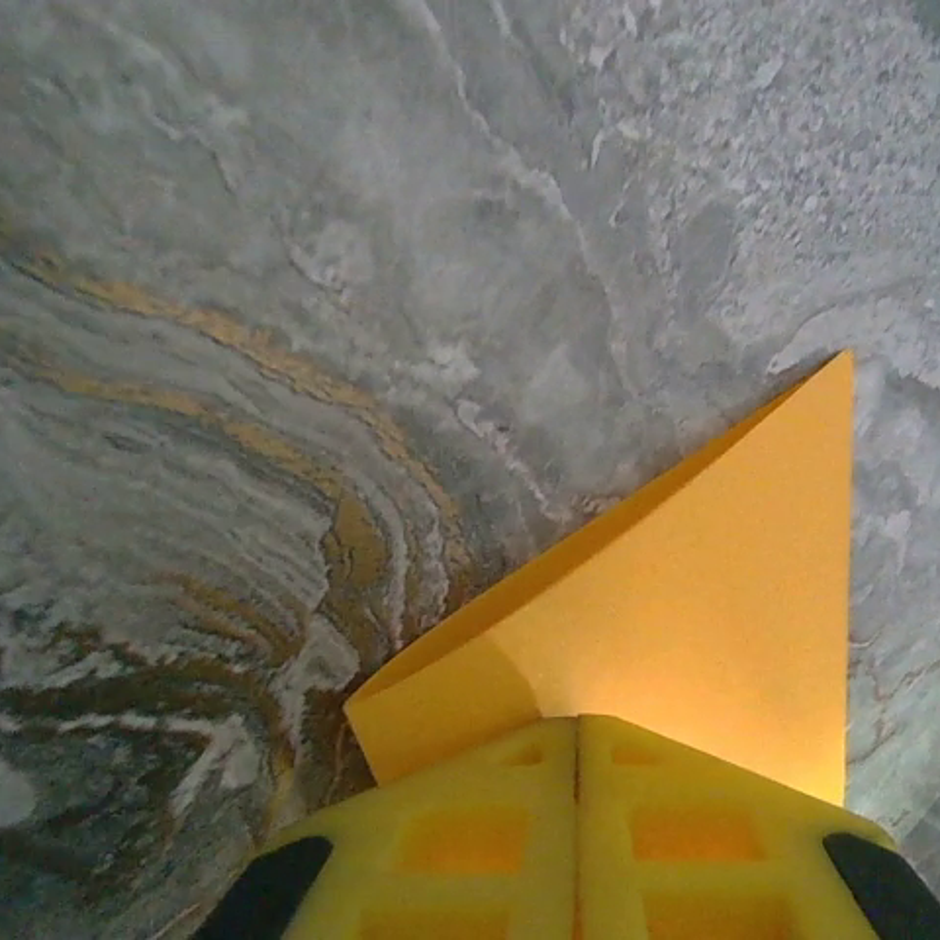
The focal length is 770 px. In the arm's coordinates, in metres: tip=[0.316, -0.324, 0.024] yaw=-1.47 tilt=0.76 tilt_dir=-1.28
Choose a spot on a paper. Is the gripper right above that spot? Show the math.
Paper: at (684, 617)
Spot straight below the gripper: (529, 729)
Error right in the picture ≈ 0.029 m
Error up in the picture ≈ 0.006 m
Picture right, in the arm's axes = (cos(yaw), sin(yaw)) = (cos(-1.47), sin(-1.47)) = (0.101, -0.995)
Picture up, in the arm's axes = (-sin(yaw), cos(yaw)) = (0.995, 0.101)
Move = error right · picture right + error up · picture up = 0.029 · (0.101, -0.995) + 0.006 · (0.995, 0.101) = (0.009, -0.028) m
Goal = tip + move = (0.316, -0.324) + (0.009, -0.028) = (0.325, -0.352) m
Distance to move = √(0.009² + (-0.028)²) = 0.029 m
Lined up (within 0.02 m)? 0.029 ≥ 0.02, so no
